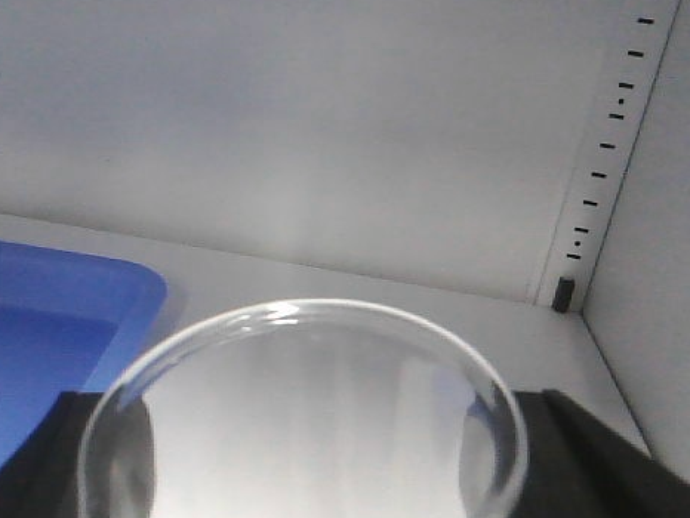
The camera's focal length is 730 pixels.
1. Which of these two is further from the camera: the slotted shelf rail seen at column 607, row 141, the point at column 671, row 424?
The slotted shelf rail seen at column 607, row 141
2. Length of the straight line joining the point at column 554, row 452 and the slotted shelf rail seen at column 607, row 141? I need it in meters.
About 0.438 m
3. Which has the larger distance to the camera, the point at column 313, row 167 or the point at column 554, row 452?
The point at column 313, row 167
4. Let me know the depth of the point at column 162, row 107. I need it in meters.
About 0.504 m
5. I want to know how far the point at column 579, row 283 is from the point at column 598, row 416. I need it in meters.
About 0.140 m
